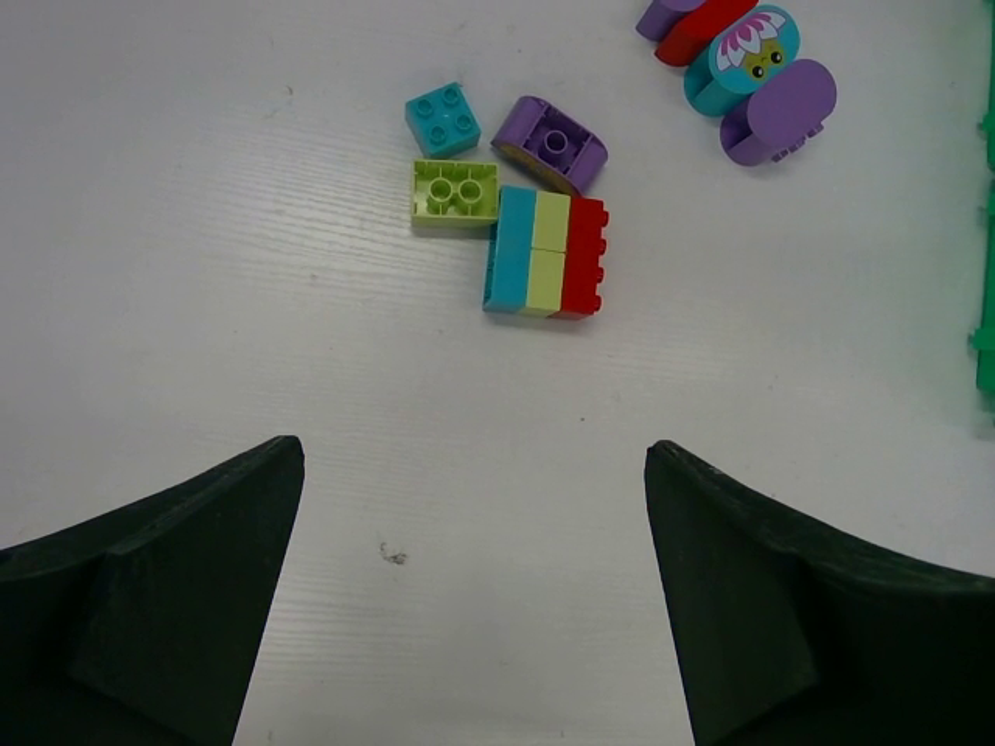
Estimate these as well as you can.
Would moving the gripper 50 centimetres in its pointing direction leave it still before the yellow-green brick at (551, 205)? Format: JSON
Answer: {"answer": false}
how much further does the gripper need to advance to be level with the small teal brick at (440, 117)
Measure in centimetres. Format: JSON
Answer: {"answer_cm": 23.9}
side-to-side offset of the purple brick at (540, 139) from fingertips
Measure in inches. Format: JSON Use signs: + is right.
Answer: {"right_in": 1.3}
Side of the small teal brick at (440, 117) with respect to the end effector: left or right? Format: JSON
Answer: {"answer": "left"}
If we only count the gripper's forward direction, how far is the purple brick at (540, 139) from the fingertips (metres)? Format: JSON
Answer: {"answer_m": 0.241}
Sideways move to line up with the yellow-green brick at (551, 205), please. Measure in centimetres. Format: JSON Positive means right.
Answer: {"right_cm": 3.7}
